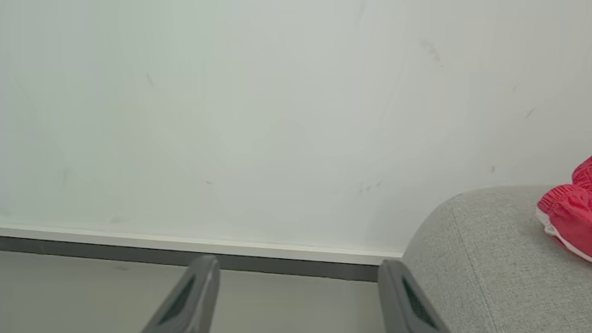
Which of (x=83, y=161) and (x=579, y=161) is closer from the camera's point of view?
(x=579, y=161)

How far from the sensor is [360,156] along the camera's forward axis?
0.684m

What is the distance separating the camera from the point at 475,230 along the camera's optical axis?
1.198ft

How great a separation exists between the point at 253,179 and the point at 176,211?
0.569 ft

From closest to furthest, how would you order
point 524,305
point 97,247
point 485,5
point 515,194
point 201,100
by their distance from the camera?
point 524,305 → point 515,194 → point 485,5 → point 201,100 → point 97,247

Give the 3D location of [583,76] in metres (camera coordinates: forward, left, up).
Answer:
(0.590, -0.410, 0.130)

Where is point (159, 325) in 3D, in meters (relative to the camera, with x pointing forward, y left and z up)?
(0.080, 0.029, -0.033)

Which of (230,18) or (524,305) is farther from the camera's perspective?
(230,18)

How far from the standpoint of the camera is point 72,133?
2.409ft

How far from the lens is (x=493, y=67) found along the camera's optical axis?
1.979 feet

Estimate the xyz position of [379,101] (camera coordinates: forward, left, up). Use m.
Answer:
(0.644, -0.126, 0.098)

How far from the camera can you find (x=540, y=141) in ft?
2.079

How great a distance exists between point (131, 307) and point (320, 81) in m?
0.525

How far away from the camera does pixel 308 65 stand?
2.093 ft

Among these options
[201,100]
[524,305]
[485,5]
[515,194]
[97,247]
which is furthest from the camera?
[97,247]

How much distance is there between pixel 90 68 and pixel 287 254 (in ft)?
1.503

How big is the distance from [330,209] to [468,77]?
30.4 cm

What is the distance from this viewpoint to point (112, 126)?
0.721 meters

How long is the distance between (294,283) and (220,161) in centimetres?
27.7

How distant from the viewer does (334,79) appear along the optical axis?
641 mm

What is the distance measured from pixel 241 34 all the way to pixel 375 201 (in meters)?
0.342

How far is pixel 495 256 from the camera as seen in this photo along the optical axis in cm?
32.4
